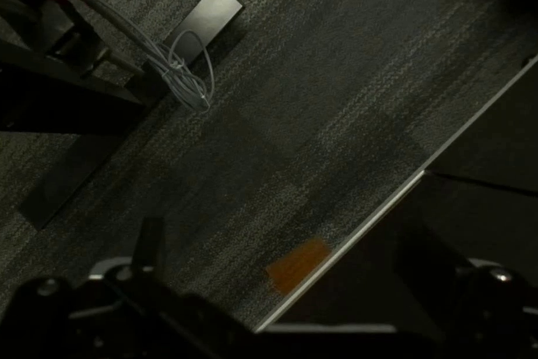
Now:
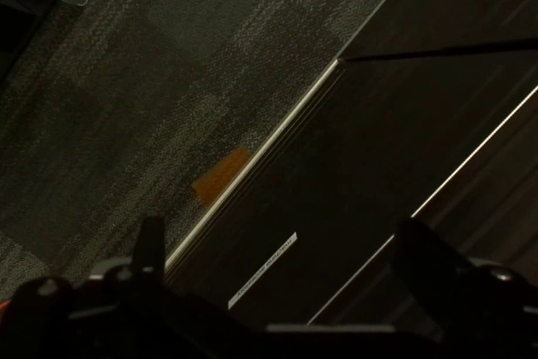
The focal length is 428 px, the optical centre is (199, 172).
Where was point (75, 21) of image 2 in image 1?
[175, 110]
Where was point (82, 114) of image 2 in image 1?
[170, 192]
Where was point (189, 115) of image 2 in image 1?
[269, 202]
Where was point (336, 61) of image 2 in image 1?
[423, 170]
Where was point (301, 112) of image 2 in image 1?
[388, 217]
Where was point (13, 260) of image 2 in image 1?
hidden
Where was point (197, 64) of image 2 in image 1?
[281, 156]
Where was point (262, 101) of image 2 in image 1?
[340, 195]
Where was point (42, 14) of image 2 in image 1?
[150, 104]
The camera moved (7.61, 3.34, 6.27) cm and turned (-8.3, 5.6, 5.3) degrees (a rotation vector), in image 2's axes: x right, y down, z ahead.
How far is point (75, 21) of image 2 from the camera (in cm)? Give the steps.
Same point in image 1: (175, 110)
Lens distortion: small
Corrected for the turn = (175, 110) rotated by (8.3, -5.6, -5.3) degrees = (122, 48)
Shift in x = 122 - 75 = 47 px
Pixels from centre = 122 - 199 = -77 px
Depth = (focal length * move right - pixels from centre * move ahead) / shift = (428 * 7.61 - (-77) * 6.27) / 47 = (3257.08 - (-482.79)) / 47 = 3739.87 / 47 = 79.6 cm
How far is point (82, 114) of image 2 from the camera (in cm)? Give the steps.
Same point in image 1: (170, 192)
Lens distortion: small
Corrected for the turn = (170, 192) rotated by (8.3, -5.6, -5.3) degrees = (126, 134)
Shift in x = 126 - 82 = 44 px
Pixels from centre = 126 - 199 = -73 px
Depth = (focal length * move right - pixels from centre * move ahead) / shift = (428 * 7.61 - (-73) * 6.27) / 44 = (3257.08 - (-457.71)) / 44 = 3714.79 / 44 = 84.4 cm
